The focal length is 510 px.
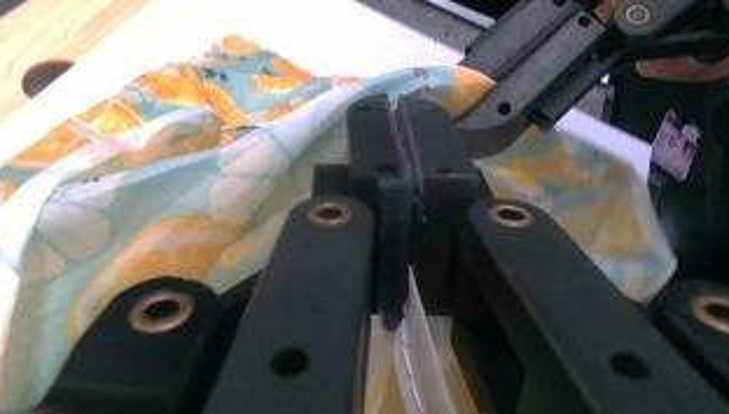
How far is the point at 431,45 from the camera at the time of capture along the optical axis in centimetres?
49.5

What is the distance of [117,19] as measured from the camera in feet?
1.50

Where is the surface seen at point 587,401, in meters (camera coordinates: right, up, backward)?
(0.019, -0.017, -0.044)

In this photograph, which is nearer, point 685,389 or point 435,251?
point 685,389

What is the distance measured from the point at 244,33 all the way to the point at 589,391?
0.47 metres

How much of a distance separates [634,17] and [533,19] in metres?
0.02

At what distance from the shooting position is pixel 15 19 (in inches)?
17.14

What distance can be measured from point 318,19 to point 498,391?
0.47 metres

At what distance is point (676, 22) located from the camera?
0.12 meters

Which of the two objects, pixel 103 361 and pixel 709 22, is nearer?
pixel 103 361

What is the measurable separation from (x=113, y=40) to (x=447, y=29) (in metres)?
1.14

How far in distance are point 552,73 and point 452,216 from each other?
0.217 feet

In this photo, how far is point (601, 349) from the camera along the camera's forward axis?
49 mm

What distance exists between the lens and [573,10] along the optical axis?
0.13 m

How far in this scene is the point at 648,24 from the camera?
4.59 inches

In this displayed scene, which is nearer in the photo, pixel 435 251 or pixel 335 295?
pixel 335 295

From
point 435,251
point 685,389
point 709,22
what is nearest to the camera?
point 685,389

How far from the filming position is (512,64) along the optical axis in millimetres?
129

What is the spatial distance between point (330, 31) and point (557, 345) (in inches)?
18.65

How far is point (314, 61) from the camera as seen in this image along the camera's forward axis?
1.515 feet

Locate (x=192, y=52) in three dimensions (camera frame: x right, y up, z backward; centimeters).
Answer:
(-15.2, 13.6, -44.0)

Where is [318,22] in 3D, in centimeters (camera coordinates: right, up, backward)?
(-4.5, 18.0, -48.8)

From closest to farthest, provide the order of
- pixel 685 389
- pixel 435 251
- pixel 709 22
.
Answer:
1. pixel 685 389
2. pixel 435 251
3. pixel 709 22
